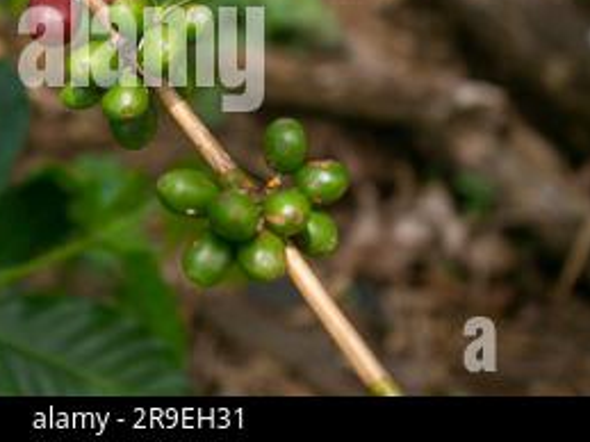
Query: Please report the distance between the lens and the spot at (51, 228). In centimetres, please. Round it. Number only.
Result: 57
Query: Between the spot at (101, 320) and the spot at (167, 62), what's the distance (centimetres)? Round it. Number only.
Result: 17
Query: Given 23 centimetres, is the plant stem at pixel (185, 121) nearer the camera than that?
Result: no
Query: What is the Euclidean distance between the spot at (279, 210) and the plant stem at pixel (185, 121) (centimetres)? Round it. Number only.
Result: 3
